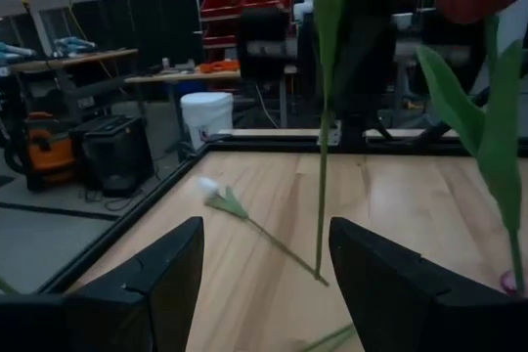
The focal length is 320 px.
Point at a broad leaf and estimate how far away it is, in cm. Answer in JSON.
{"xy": [457, 110], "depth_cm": 17.3}
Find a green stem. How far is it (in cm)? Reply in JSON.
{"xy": [281, 245], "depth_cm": 47.3}
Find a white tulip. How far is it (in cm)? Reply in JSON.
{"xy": [208, 186], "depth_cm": 61.7}
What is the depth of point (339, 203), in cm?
55.7
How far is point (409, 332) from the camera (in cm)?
6.4
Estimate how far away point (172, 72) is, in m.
3.128
